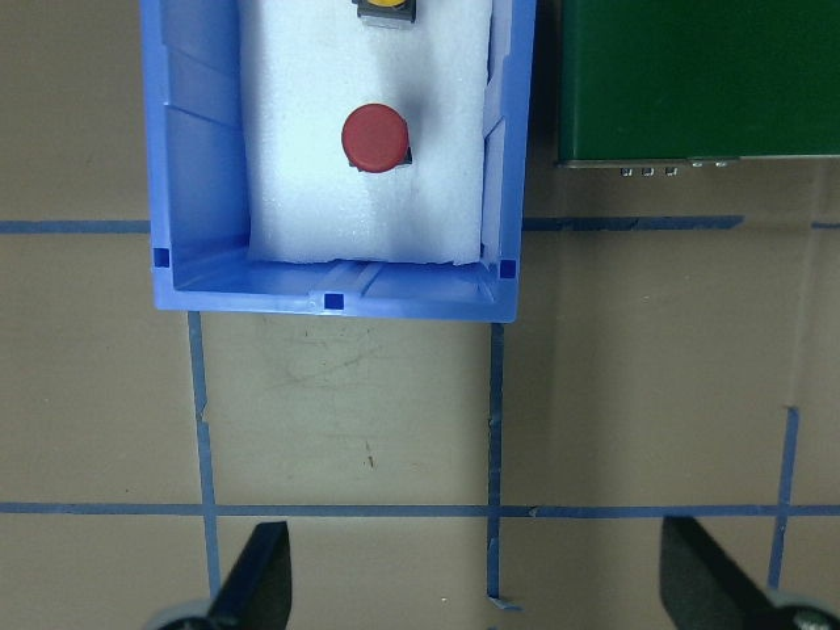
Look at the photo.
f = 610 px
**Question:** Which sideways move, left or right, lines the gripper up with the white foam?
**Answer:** Left

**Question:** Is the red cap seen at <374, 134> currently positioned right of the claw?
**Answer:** Nope

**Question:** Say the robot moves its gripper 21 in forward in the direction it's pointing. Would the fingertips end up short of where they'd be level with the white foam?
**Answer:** Nope

